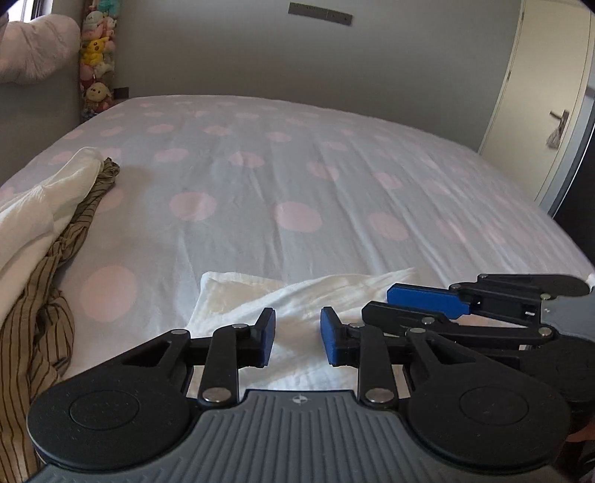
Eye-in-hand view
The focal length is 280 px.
Prompt: Determine the additional camera distance of pixel x=167, y=139 over pixel x=211, y=450. Use centimeters.
Response: Approximately 51.0 centimeters.

Prompt: Let me know the depth of pixel x=162, y=44. Use centimeters.
Response: The camera is 132.4 centimeters from pixel x=162, y=44.

Prompt: Which of pixel x=437, y=374 or pixel x=460, y=37 is the shorter distance from the camera?
Response: Should be pixel x=437, y=374.

Prompt: Estimate the distance from the camera to pixel x=357, y=197. Use centimeters.
Response: Close to 48.8 centimeters.

Prompt: How far is pixel x=167, y=139 from pixel x=90, y=182 (centimeters)?
Response: I get 27.2 centimeters.

